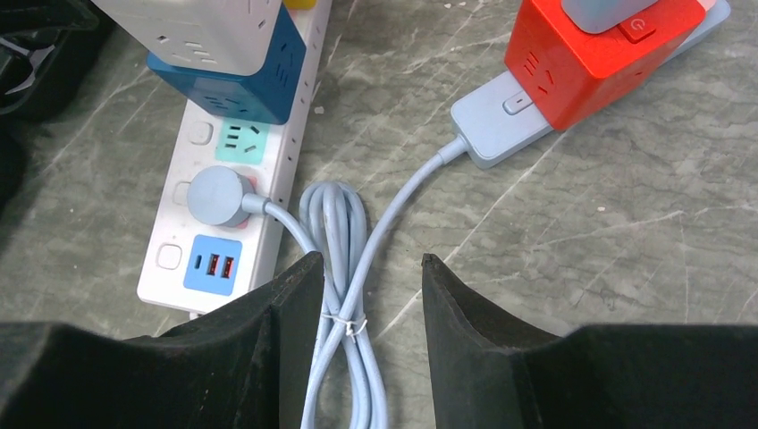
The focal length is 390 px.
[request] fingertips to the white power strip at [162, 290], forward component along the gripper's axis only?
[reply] 3.6 cm
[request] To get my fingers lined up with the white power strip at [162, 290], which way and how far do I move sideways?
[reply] left by 13.5 cm
